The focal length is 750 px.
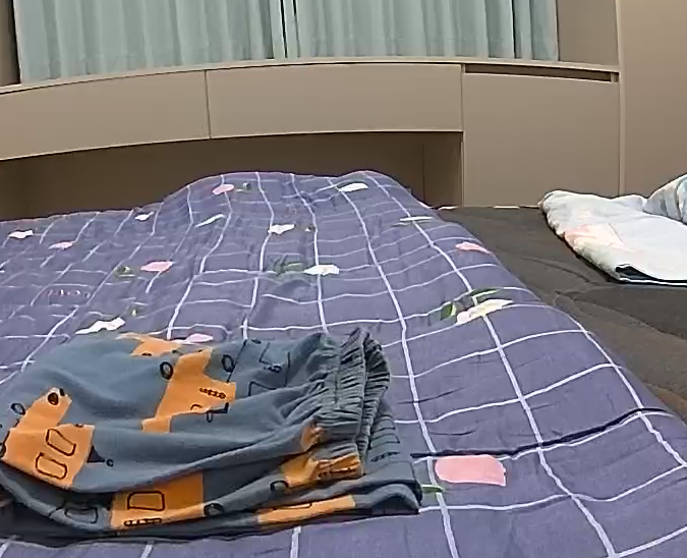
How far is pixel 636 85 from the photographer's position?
1.993m

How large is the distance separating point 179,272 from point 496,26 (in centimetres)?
185.5

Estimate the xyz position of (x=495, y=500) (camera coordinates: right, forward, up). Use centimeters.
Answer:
(7.4, 34.6, -10.3)

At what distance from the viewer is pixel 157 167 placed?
2.054 meters

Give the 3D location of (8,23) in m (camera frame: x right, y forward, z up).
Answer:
(-1.057, 2.228, 0.885)

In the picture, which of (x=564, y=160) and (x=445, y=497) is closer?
(x=445, y=497)

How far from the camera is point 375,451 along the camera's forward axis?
1.217 feet

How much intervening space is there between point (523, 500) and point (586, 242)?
0.813 metres

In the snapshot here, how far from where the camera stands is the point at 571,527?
310mm

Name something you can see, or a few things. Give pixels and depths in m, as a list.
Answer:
- pants (189,432): 0.370 m

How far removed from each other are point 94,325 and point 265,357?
0.313m

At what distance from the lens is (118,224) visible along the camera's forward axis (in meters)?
1.333

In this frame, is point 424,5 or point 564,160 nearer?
point 564,160

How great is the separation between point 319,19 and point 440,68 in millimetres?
559

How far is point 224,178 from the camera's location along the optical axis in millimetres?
1437

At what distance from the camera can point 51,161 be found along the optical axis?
6.734 feet

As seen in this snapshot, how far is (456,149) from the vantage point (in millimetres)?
2020
